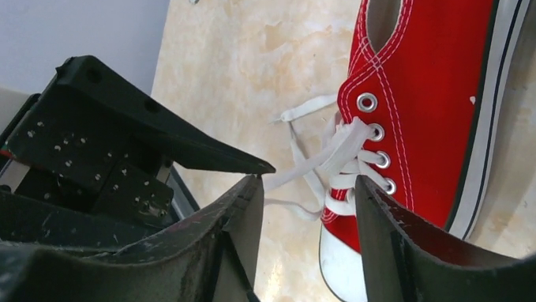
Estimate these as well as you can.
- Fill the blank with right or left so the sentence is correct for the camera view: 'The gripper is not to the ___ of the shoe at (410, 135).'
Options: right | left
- right
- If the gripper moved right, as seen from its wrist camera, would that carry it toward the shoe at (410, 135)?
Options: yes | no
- yes
